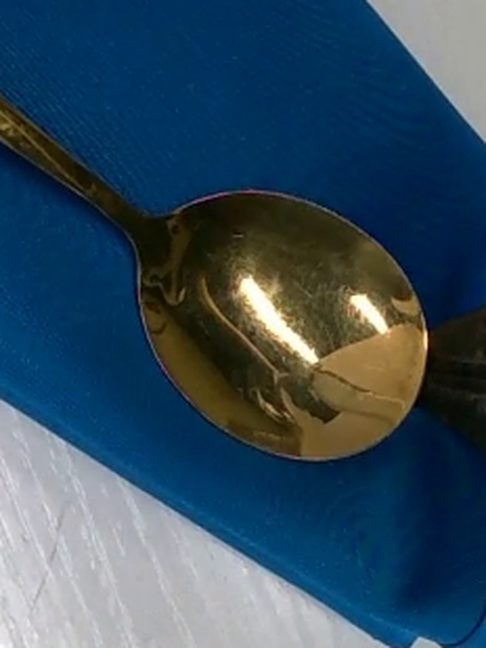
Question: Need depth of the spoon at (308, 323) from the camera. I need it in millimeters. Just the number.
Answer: 126

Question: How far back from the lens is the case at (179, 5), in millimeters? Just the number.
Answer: 128

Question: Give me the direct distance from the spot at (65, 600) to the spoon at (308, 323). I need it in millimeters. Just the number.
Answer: 55

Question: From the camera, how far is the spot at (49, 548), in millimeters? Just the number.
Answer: 123

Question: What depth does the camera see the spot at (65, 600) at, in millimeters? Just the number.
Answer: 124

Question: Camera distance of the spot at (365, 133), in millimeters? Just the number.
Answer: 141

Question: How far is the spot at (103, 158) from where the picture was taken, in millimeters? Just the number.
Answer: 123

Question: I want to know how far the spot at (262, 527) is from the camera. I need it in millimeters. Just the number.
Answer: 130

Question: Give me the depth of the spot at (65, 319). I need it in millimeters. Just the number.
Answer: 117

